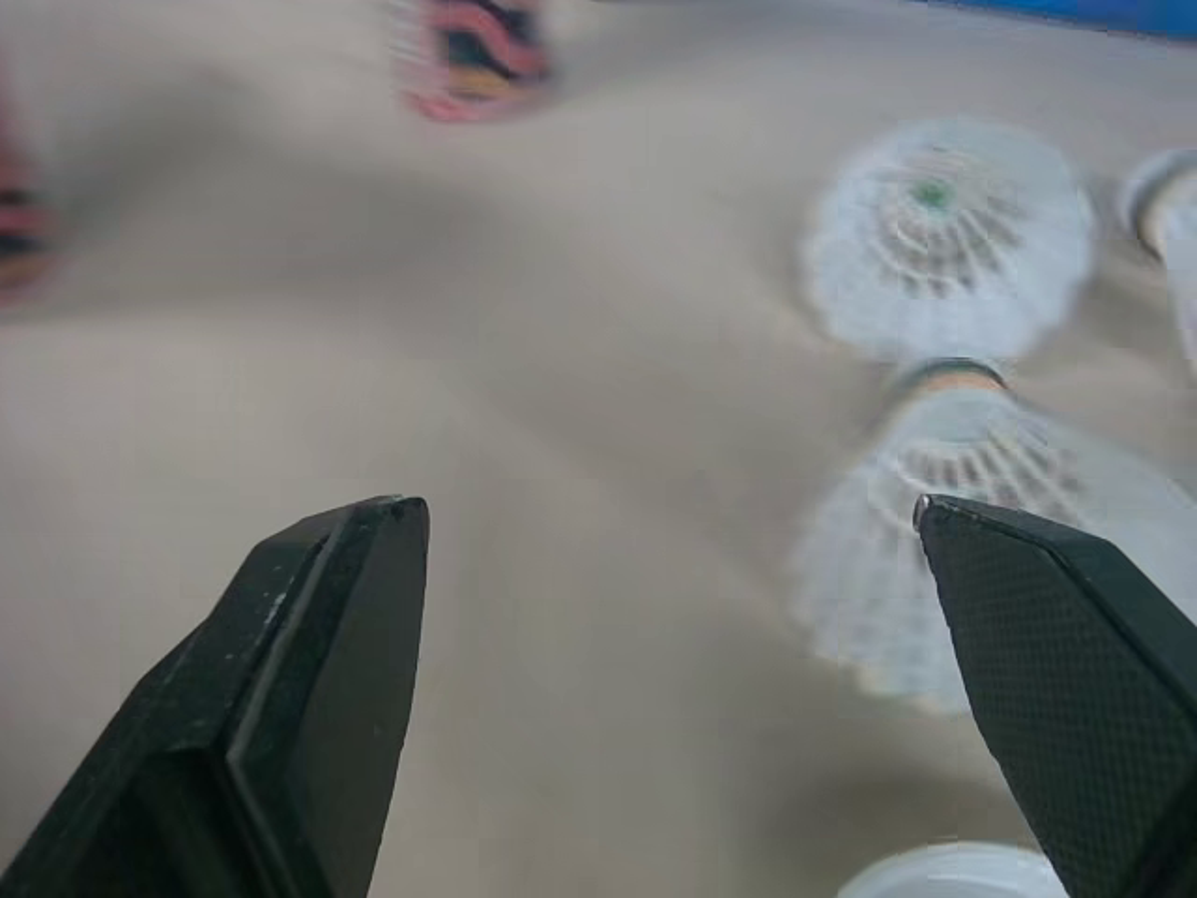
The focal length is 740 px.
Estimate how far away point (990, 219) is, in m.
0.224
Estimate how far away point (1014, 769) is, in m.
0.078
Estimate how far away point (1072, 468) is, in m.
0.162
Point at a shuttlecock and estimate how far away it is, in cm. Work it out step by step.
Pixel: (949, 247)
Edge pixels: (810, 240), (1091, 240)
Apparent span = 1091 - 810 = 281 px
Real span: about 7.9 cm
Distance = focal length * real span / apparent span = 740 * 7.9 / 281 = 20.8 cm
